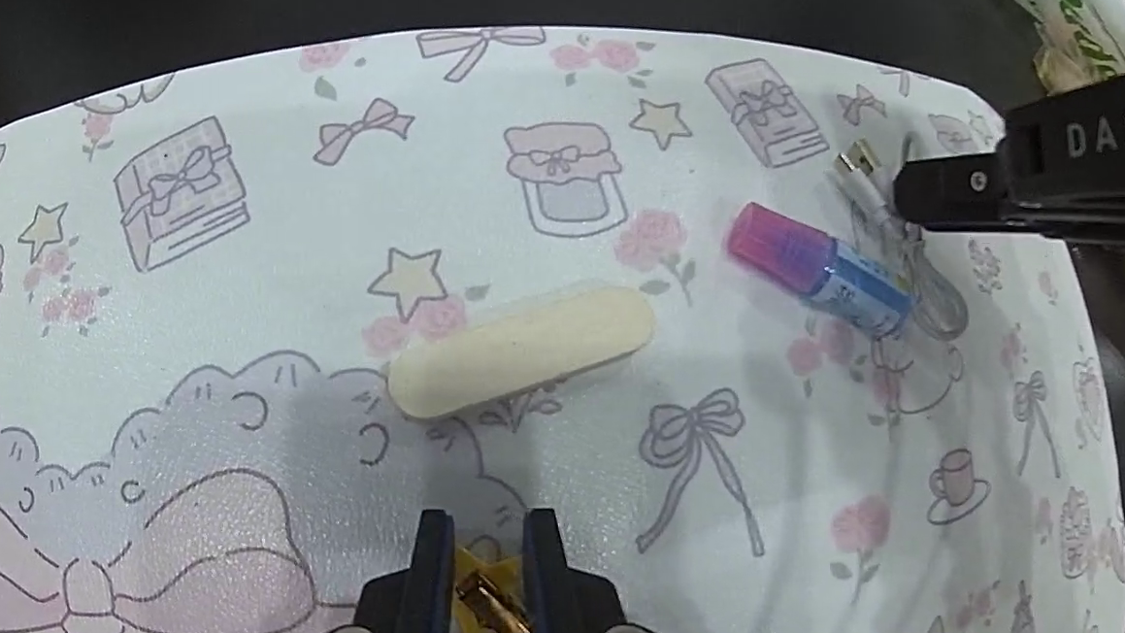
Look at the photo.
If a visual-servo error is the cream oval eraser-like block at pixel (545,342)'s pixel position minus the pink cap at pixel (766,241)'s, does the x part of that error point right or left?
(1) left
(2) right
(1) left
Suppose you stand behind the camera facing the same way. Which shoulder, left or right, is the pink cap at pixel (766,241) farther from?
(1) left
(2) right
(1) left
